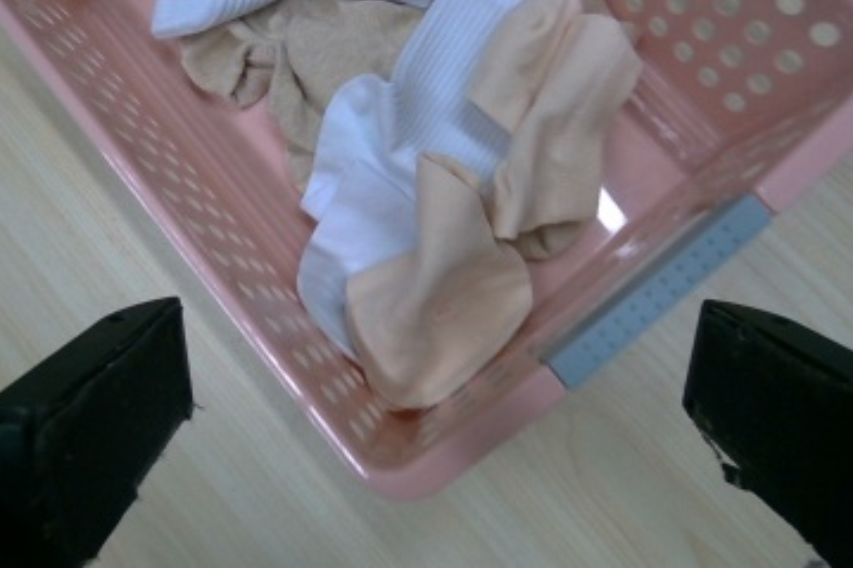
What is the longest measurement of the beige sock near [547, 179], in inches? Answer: 3.7 in
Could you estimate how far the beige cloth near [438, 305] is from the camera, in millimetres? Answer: 203 mm
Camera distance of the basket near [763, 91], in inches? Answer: 7.7 in
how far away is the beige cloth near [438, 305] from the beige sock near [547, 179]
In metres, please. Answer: 0.067 m
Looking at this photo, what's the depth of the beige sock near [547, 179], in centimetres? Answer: 20.7 cm
